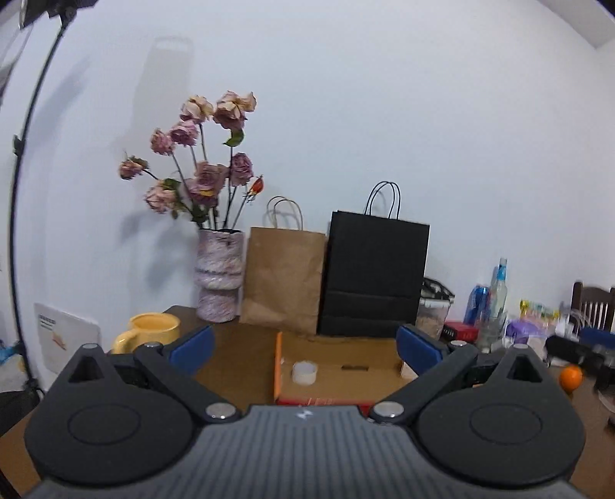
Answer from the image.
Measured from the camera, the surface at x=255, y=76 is 75.1 cm away.
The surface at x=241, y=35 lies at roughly 73.1 cm from the camera.
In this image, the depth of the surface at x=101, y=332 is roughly 83.6 cm.
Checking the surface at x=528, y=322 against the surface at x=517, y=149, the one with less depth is the surface at x=528, y=322.
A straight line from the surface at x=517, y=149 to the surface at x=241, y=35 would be 104.9 cm long.
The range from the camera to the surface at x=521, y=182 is 79.1 cm.
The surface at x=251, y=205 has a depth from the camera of 79.3 cm.
